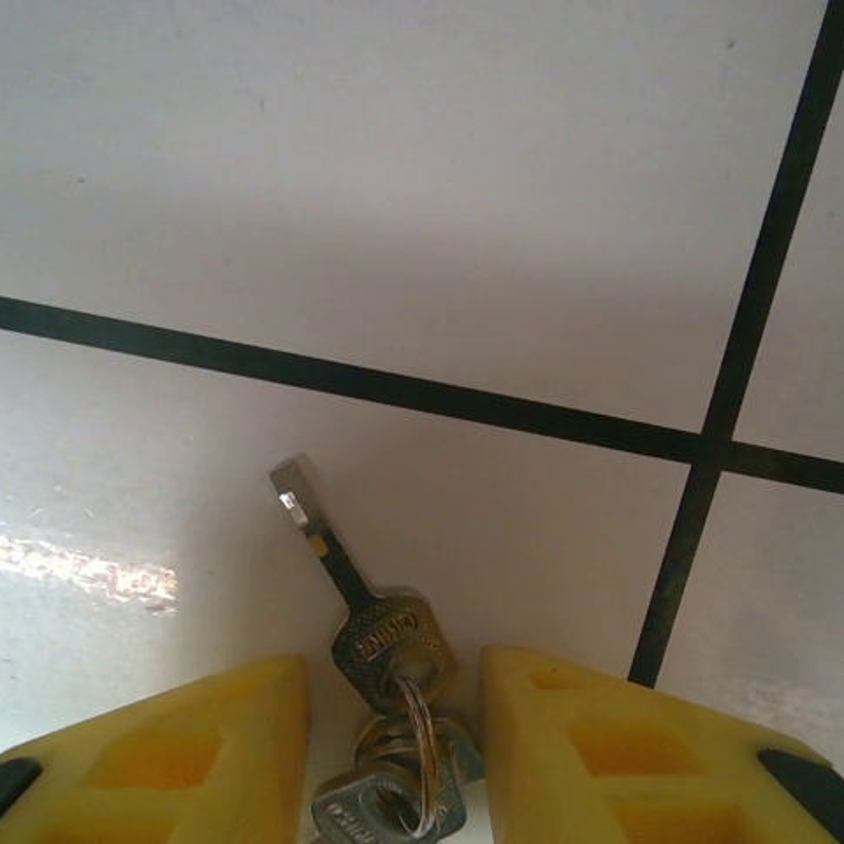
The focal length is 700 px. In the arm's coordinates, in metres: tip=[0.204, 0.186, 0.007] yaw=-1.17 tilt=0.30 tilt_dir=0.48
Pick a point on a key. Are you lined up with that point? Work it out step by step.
Key: pixel (373, 637)
Where the gripper would land: (391, 685)
Offset right in the picture ≈ -0.002 m
Offset up in the picture ≈ 0.007 m
Picture right, in the arm's axes = (cos(yaw), sin(yaw)) = (cos(-1.17), sin(-1.17)) = (0.390, -0.921)
Picture up, in the arm's axes = (-sin(yaw), cos(yaw)) = (0.921, 0.390)
Move = offset right · picture right + offset up · picture up = -0.002 · (0.390, -0.921) + 0.007 · (0.921, 0.390) = (0.006, 0.005) m
Goal = tip + move = (0.204, 0.186) + (0.006, 0.005) = (0.210, 0.191) m
Distance to move = √(0.006² + 0.005²) = 0.008 m
Lined up (within 0.02 m)? 0.008 < 0.02, so yes
